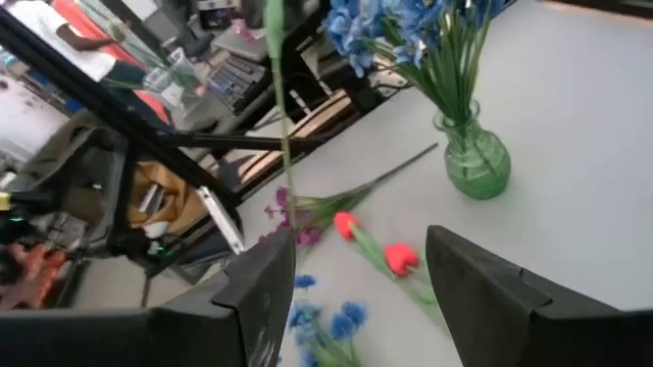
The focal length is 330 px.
If this photo were cropped to just its left half, would most of the green vase survive the crop?
=> No
Suppose the green vase gets bumped rightward in the photo. Does that move it toward the centre?
=> No
